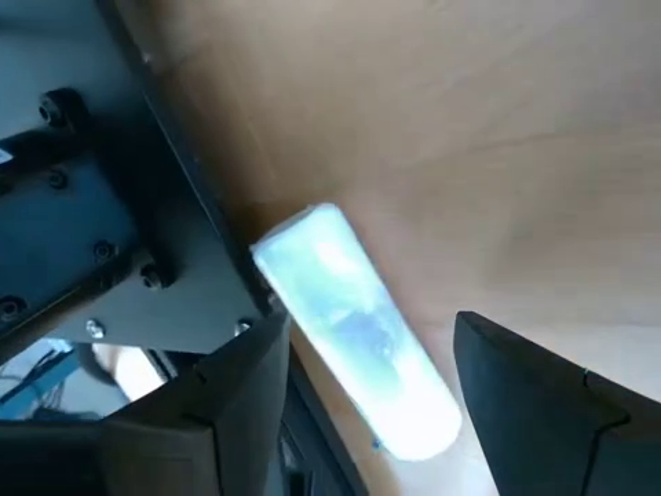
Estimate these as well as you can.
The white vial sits 122 mm from the camera.
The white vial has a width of 25 mm.
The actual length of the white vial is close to 78 mm.
